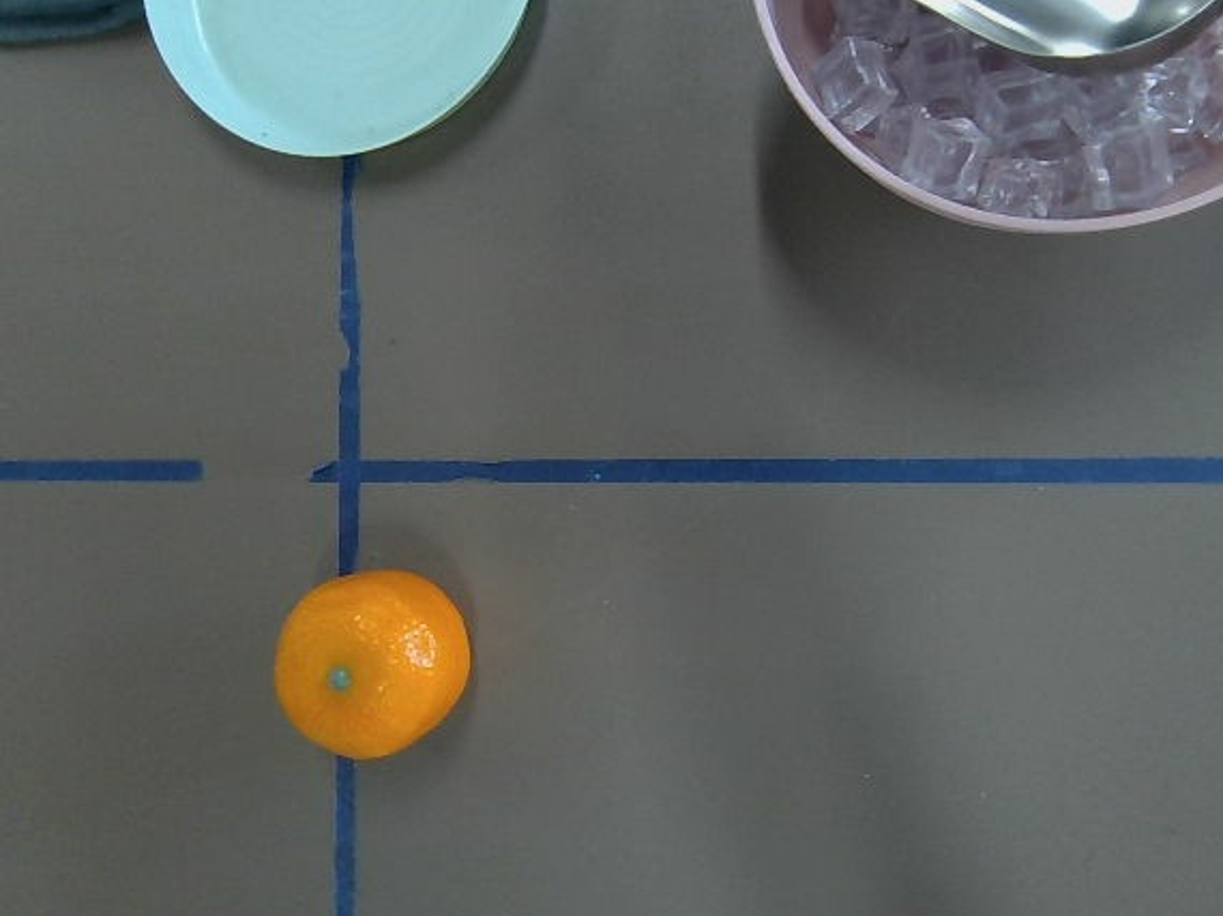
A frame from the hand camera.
Width of the orange located at (x=374, y=653) please. I need it in mm. Close to 74mm.
